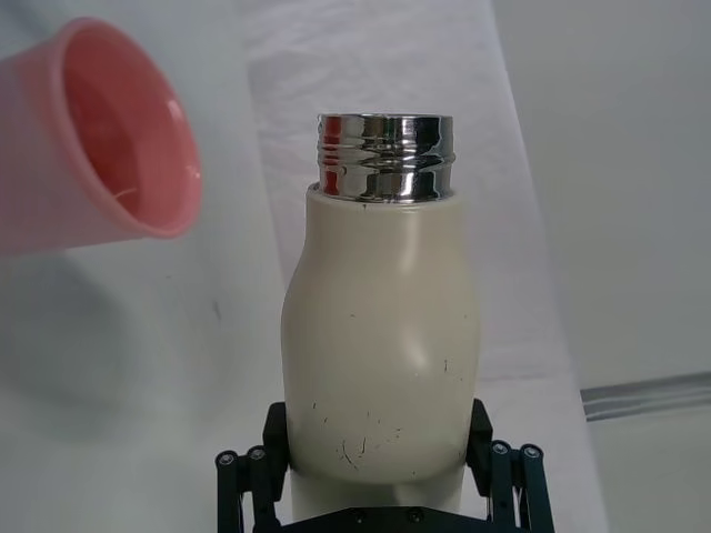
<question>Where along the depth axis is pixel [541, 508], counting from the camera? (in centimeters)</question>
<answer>13.0</answer>
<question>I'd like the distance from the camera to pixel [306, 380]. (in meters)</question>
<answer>0.132</answer>
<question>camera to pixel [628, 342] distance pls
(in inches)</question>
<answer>28.2</answer>
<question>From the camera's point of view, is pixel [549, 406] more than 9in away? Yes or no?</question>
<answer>Yes</answer>
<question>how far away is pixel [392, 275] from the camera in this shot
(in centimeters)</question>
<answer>11.9</answer>
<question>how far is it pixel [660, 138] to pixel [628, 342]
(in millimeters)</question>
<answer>341</answer>
